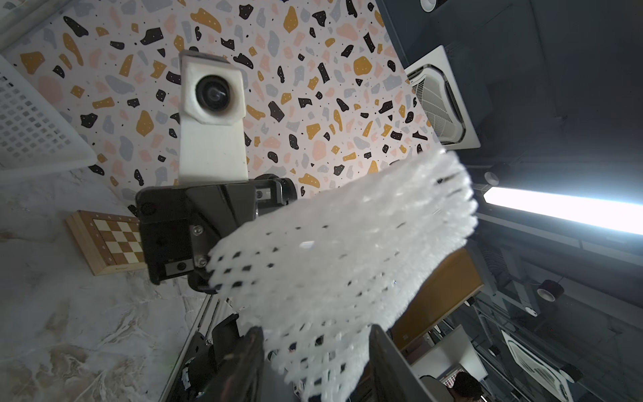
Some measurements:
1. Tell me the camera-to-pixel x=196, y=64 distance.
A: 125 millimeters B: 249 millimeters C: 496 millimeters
A
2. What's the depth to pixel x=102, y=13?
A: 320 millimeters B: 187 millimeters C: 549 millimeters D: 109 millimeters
C
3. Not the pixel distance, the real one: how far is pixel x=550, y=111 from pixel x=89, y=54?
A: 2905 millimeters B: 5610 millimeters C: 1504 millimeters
A
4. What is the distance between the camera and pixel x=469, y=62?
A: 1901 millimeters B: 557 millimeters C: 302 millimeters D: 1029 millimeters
A
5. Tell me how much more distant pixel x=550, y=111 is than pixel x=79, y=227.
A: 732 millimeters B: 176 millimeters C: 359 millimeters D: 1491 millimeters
D
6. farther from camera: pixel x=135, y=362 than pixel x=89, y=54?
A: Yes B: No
B
